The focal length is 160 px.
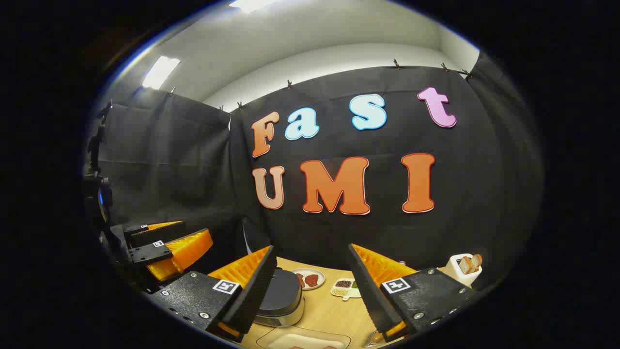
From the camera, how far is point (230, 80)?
135.6 cm

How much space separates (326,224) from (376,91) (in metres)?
0.875

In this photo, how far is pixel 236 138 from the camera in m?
1.056

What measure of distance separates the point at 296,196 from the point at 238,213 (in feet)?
1.769

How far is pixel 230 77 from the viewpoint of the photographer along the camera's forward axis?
131.6 centimetres

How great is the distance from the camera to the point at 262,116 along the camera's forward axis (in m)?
1.020

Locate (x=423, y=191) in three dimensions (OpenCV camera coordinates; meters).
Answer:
(0.512, 0.071, 0.573)

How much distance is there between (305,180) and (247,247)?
2.710ft

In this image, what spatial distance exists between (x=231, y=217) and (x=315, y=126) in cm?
90.1

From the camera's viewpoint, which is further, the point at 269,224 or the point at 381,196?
the point at 269,224

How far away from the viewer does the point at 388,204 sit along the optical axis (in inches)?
25.43

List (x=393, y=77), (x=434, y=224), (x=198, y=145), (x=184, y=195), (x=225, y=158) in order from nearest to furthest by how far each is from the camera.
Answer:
1. (x=434, y=224)
2. (x=393, y=77)
3. (x=184, y=195)
4. (x=198, y=145)
5. (x=225, y=158)

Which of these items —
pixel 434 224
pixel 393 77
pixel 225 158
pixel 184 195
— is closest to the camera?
pixel 434 224

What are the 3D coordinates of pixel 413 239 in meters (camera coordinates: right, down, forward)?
(0.494, 0.338, 0.569)

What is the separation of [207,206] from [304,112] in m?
0.923

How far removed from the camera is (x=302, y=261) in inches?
33.16

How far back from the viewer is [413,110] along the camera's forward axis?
0.589 m

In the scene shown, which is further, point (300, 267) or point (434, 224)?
point (300, 267)

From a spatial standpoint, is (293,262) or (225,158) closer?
(293,262)

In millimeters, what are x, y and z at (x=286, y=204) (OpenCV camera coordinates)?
(-150, 183, 896)

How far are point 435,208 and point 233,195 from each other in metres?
1.277

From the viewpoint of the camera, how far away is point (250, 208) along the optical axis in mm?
1025

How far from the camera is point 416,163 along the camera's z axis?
594 mm
